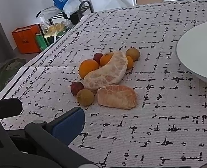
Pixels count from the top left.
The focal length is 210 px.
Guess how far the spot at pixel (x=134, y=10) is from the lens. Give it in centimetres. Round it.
Approximately 64 cm.
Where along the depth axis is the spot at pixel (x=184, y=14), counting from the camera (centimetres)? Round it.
Approximately 49 cm.
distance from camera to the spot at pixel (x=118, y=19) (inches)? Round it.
Approximately 24 in.
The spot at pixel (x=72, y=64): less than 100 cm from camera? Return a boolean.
True
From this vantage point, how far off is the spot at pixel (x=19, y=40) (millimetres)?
Approximately 2620 mm.
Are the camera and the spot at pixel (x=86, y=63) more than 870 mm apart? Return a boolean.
False
